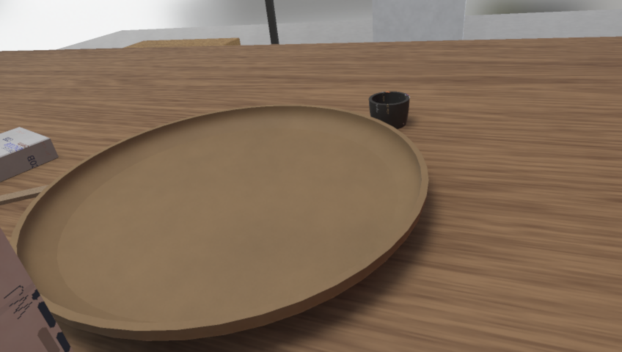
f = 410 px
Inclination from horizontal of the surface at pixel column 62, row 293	27 deg
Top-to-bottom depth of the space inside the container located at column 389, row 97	1.9 centimetres
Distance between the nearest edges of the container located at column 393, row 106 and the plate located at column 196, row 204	1.7 centimetres
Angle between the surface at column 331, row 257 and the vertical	90 deg
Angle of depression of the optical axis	30 deg
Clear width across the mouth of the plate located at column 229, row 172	22.3 centimetres
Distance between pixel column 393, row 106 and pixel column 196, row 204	16.3 centimetres
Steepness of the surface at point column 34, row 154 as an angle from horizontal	90 deg
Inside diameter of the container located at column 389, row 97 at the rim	2.7 centimetres
